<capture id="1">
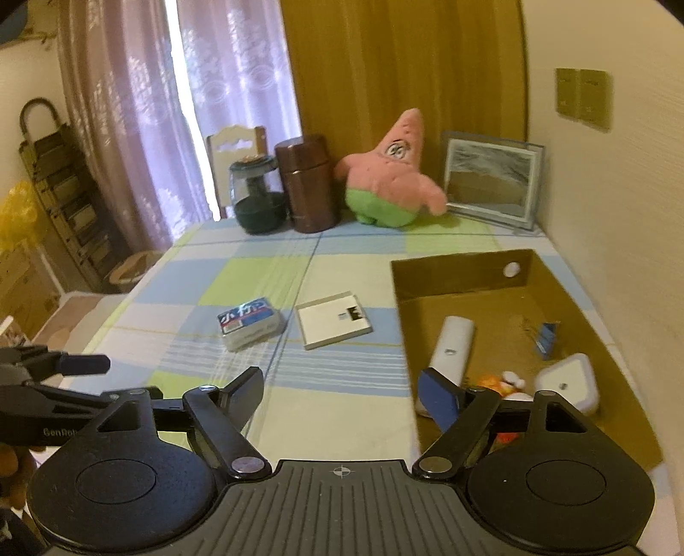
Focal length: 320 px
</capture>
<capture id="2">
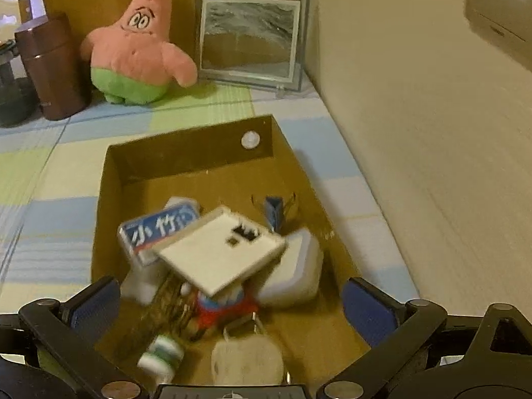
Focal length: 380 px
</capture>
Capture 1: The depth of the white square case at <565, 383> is 24 centimeters.
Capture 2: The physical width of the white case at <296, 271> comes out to 4 centimeters.
